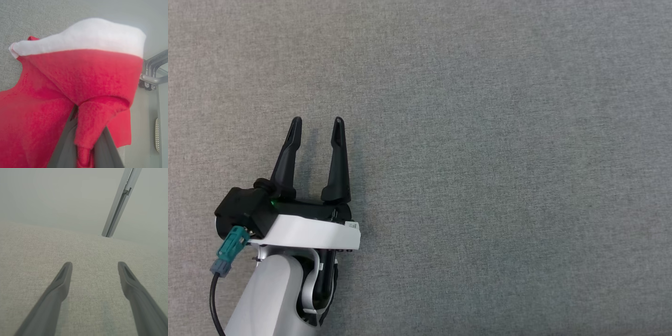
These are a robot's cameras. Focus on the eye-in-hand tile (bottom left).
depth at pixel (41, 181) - 44.8 cm
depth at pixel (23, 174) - 43.1 cm
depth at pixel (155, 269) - 22.7 cm
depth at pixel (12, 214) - 52.1 cm
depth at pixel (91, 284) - 15.7 cm
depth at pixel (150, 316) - 5.4 cm
